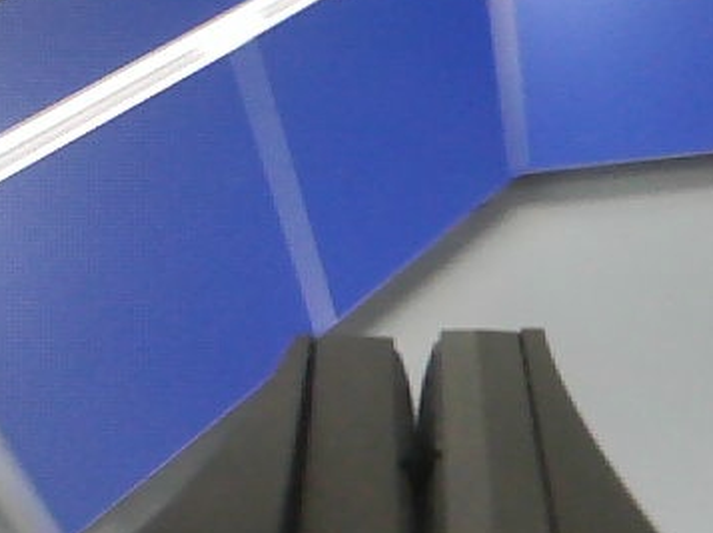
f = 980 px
For pixel (0, 400) versus pixel (496, 286), the deeper object is pixel (496, 286).
The depth of pixel (260, 310) exceeds that of pixel (170, 180) by 17.3 centimeters.
By my estimate, pixel (116, 526) is 119.5 centimeters from the camera.
By my estimate, pixel (182, 402) is 112.6 centimeters from the camera.
Pixel (116, 526) and pixel (170, 180) are 44.7 centimeters apart.
From the viewpoint of this photo, pixel (284, 66) is 101.5 centimeters away.
The distance of pixel (0, 400) from pixel (284, 66) is about 41.8 centimeters.
